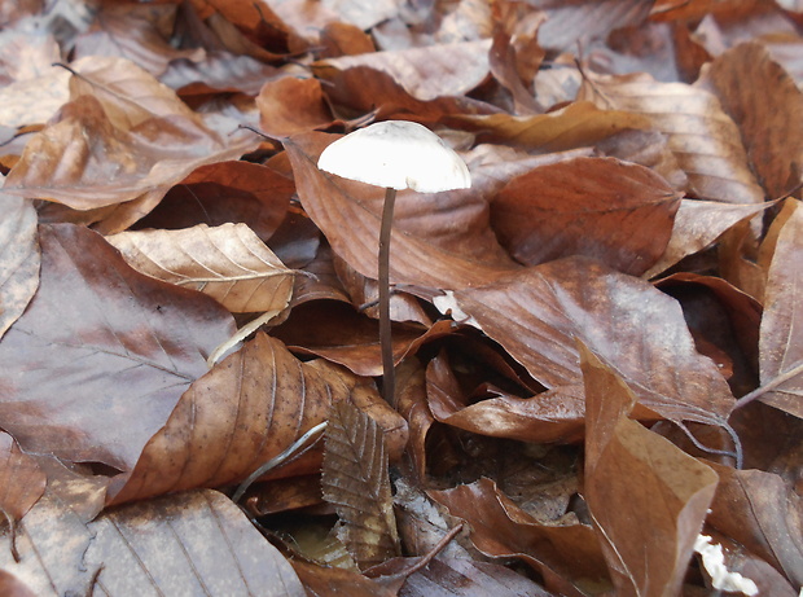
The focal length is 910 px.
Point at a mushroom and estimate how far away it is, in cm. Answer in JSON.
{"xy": [395, 172], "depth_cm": 21.1}
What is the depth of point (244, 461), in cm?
22.1
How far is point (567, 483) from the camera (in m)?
0.24
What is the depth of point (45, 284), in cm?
25.2
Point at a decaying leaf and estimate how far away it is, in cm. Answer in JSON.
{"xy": [213, 264], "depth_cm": 26.0}
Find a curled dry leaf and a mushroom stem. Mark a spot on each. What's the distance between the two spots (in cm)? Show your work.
Curled dry leaf: at (246, 421), depth ≈ 21.9 cm
Mushroom stem: at (385, 298), depth ≈ 23.9 cm
Gap across the image ≈ 4.4 cm
Depth gap = 23.9 − 21.9 = 2.0 cm
Total distance = √(gap across the image² + depth gap²) = √(4.4² + 2.0²) = 4.8 cm
